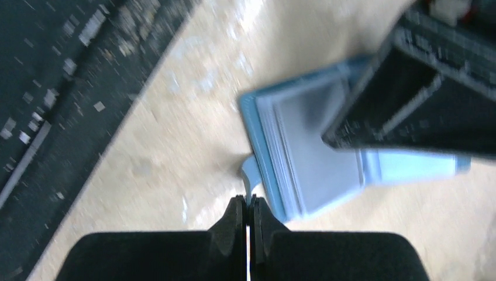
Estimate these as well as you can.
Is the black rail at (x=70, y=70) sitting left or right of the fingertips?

Left

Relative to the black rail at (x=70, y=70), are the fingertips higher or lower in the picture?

Lower

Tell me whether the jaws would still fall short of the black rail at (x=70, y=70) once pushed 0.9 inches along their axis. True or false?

True

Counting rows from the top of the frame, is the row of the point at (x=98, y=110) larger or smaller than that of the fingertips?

Smaller

